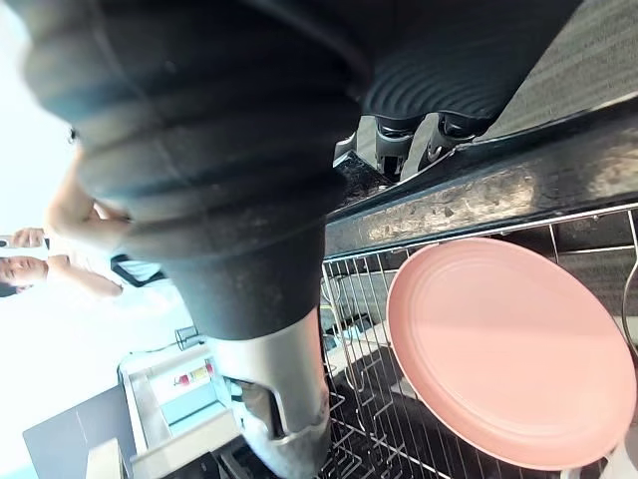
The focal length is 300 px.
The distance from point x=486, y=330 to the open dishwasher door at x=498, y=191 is 15.5 cm.
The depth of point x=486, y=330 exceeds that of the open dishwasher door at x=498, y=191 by 8.9 cm.
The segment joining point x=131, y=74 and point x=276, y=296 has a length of 7.7 cm.
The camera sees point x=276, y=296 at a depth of 11.1 cm.
